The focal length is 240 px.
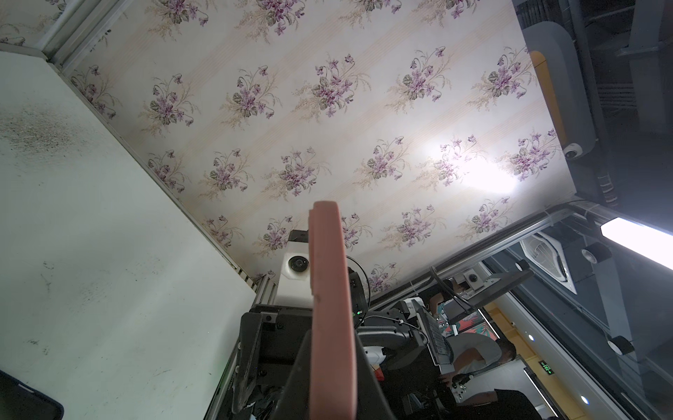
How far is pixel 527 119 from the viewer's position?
633 millimetres

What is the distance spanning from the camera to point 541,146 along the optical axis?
0.65 m

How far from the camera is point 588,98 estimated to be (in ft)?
6.16

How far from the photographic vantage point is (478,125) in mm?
641

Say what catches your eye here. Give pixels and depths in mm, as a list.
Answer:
- pink case (331, 309): 66 mm

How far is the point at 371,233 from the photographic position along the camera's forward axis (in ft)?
2.47

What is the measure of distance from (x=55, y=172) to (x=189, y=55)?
360mm

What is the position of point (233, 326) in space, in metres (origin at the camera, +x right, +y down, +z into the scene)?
(-0.243, 0.276, 0.584)

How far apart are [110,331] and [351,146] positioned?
602 millimetres

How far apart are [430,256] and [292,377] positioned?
791mm

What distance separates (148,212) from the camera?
0.54 meters

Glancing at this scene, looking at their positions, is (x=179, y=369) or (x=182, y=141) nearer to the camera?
(x=179, y=369)

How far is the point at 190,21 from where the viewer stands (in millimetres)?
552

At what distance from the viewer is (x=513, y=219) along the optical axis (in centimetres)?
72.5

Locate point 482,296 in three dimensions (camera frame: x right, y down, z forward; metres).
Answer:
(0.417, 0.233, 0.653)

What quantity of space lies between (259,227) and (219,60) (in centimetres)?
43.2

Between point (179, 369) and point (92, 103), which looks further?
point (92, 103)

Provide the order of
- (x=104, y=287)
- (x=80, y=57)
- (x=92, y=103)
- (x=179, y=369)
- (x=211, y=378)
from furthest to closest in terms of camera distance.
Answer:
1. (x=92, y=103)
2. (x=80, y=57)
3. (x=211, y=378)
4. (x=179, y=369)
5. (x=104, y=287)
